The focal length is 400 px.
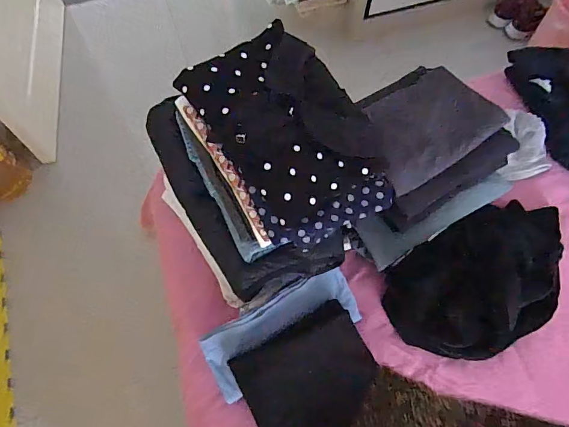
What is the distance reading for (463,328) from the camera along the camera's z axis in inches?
23.31

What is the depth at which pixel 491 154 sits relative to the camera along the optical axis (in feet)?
2.324

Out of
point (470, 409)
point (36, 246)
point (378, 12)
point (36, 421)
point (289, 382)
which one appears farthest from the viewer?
point (378, 12)

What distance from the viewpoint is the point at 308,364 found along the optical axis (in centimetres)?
63.1

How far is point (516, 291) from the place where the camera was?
0.648m

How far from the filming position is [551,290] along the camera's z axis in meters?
0.694

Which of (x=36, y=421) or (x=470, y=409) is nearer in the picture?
(x=470, y=409)

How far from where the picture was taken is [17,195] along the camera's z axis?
1.372m

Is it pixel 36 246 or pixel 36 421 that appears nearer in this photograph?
pixel 36 421

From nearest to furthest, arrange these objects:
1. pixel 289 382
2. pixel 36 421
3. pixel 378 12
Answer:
pixel 289 382, pixel 36 421, pixel 378 12

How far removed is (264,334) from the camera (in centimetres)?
65.4

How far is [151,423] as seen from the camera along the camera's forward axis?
4.281ft

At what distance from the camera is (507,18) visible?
1650 mm

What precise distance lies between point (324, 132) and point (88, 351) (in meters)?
1.150

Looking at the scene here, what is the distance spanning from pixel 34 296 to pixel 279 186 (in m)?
1.087

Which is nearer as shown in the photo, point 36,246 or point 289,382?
point 289,382

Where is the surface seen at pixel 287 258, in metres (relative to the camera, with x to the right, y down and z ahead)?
(0.005, 0.067, 0.590)

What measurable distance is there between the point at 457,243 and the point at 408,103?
26.1 centimetres

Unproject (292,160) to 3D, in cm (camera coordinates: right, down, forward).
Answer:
(1.0, -6.6, 50.2)

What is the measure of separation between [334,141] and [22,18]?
1289mm

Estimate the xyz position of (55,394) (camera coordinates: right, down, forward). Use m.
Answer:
(-0.674, 0.533, 1.177)

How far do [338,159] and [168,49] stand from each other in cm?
145.7

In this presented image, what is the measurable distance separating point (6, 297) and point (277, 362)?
0.991 meters
